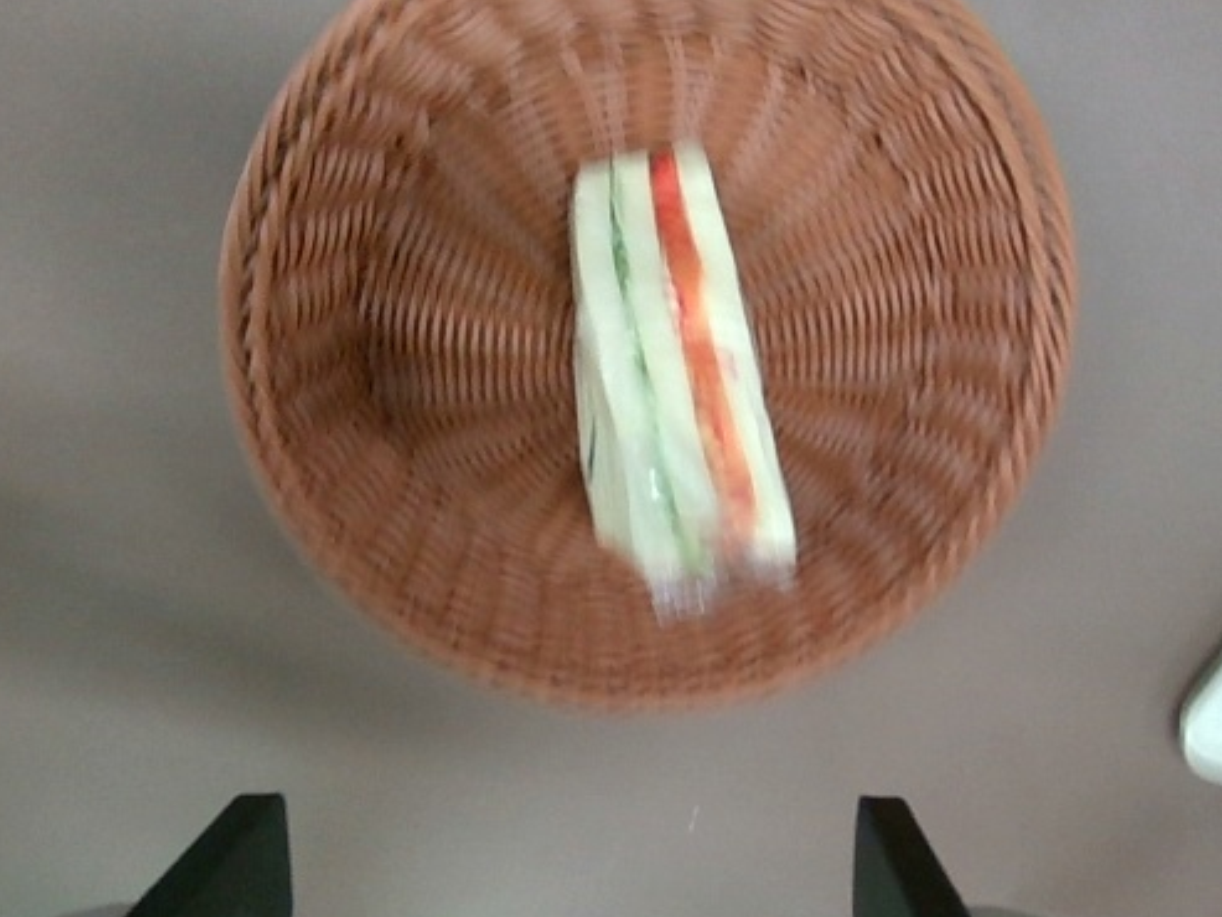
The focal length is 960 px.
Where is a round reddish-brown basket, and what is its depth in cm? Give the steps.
Pixel: (576, 28)
Edge pixels: (224, 301), (1072, 301)
Size in the image = 1072 - 224 = 848 px
Actual size: about 28.8 cm
Depth = focal length * actual size / size in the image = 960 * 28.8 / 848 = 32.6 cm
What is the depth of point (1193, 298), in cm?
39.3
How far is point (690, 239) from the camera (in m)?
0.316
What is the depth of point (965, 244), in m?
0.353
